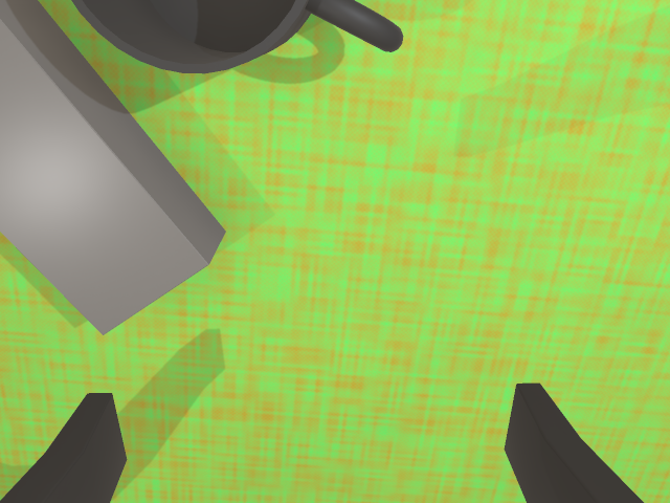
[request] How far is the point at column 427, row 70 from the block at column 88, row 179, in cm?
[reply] approx. 15.7 cm
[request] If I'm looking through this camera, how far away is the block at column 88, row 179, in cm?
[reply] approx. 22.7 cm
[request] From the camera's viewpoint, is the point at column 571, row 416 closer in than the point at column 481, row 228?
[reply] no
